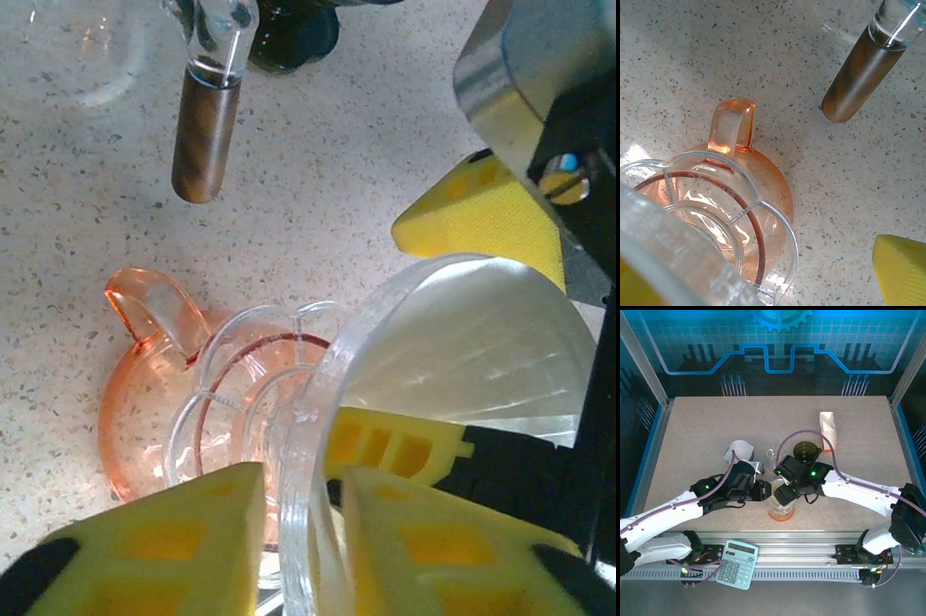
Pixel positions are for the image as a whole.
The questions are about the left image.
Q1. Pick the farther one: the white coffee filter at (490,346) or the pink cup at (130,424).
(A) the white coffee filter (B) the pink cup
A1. B

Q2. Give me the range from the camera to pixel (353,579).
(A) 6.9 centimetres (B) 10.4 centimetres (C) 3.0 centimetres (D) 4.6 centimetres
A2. A

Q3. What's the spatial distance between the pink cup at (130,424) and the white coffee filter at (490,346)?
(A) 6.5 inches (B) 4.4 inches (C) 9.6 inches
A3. A

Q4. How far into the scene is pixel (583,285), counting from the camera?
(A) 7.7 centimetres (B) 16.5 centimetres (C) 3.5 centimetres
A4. B

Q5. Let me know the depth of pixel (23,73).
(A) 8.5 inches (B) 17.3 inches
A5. A

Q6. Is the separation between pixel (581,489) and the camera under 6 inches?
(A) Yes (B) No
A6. A

